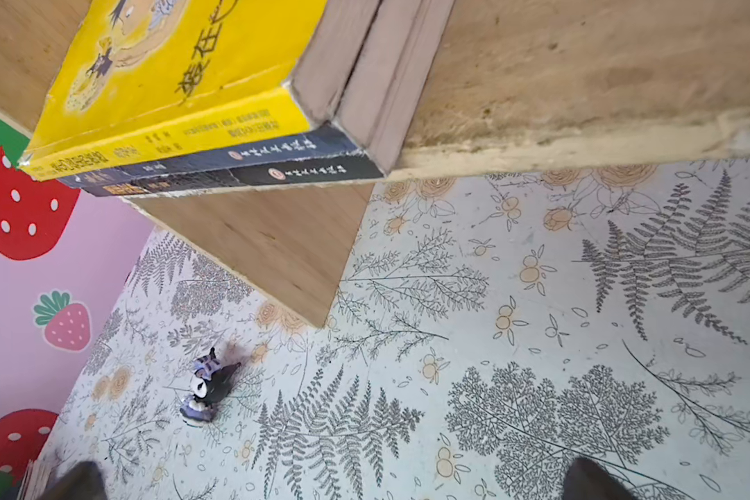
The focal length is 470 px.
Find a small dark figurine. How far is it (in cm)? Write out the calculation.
Location: (210, 384)
Endpoints: (194, 421), (219, 361)
Size in pixels = √((219 − 194)² + (421 − 361)²) = 65 px
Actual size ≈ 5.9 cm
Distance = focal length × actual size ÷ size in pixels = 470 × 5.9 ÷ 65 = 42.7 cm
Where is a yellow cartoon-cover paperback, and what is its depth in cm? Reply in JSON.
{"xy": [210, 0], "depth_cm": 16.4}
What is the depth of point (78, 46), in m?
0.254
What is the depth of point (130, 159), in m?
0.174
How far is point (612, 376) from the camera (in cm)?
26.6
